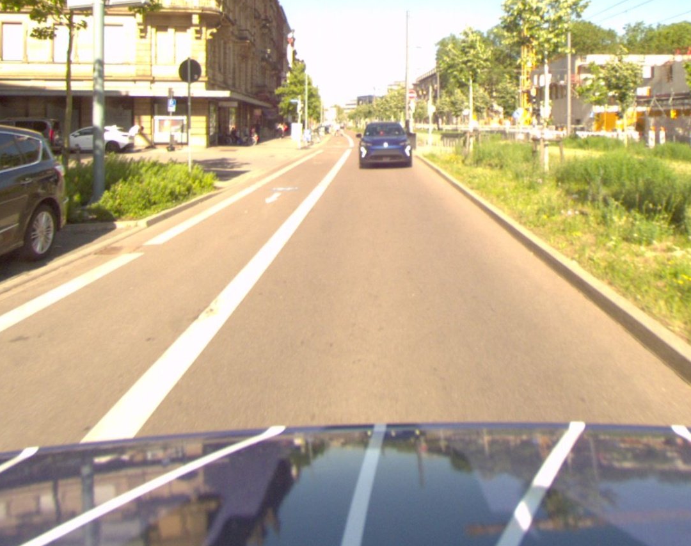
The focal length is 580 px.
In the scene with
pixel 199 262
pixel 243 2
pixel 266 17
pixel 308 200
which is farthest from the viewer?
pixel 266 17

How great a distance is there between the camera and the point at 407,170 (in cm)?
1860

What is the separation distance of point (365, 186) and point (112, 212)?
22.3 ft

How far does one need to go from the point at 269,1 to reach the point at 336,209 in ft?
202

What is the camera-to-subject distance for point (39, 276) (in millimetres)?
7277

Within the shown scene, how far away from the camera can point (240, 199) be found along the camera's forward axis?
531 inches

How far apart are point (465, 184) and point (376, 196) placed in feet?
7.25

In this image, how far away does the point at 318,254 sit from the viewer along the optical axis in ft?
25.6

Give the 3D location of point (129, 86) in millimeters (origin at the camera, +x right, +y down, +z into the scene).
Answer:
(-12917, -11130, 34223)

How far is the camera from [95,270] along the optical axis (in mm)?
7628

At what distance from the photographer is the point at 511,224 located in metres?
8.68

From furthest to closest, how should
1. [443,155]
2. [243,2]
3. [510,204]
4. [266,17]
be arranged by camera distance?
[266,17], [243,2], [443,155], [510,204]

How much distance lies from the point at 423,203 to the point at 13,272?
7.26m

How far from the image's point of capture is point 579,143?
3328 cm

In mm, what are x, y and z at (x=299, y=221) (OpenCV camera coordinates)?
(-773, -934, 10379)

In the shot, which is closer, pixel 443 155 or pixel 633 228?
pixel 633 228

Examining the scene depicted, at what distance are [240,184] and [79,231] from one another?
7272 millimetres

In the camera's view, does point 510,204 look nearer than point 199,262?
No

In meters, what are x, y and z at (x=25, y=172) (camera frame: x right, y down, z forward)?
(-3.67, -1.18, 6.88)

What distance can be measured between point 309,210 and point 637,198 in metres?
6.05

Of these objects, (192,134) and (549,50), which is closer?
(549,50)

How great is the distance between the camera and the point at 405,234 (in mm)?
8758

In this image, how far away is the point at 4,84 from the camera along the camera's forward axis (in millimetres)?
33713
